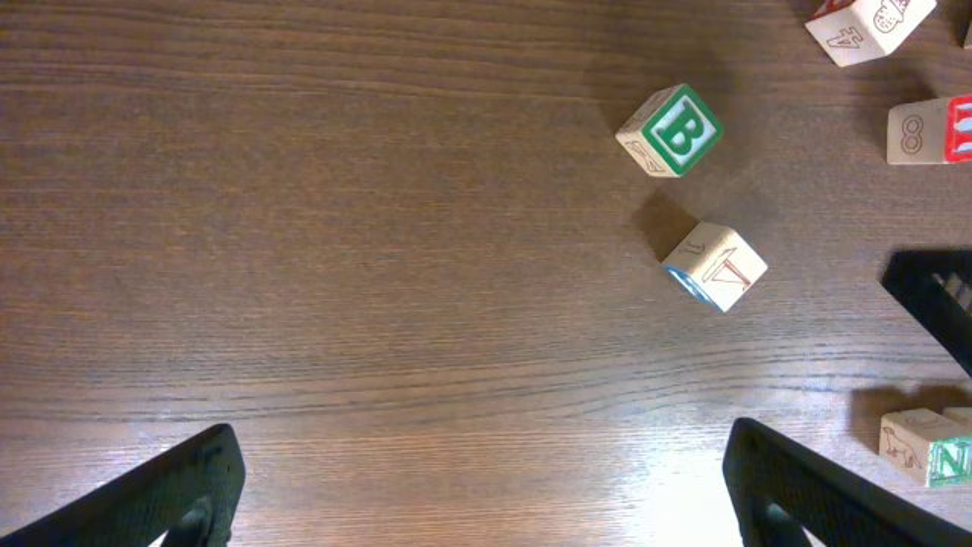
(1) What forward distance along the tool axis separates the fingertips from the butterfly block seen at 714,263?
Solution: about 143 millimeters
(2) which way to nudge the arm for the butterfly block seen at 714,263, left or right
Solution: right
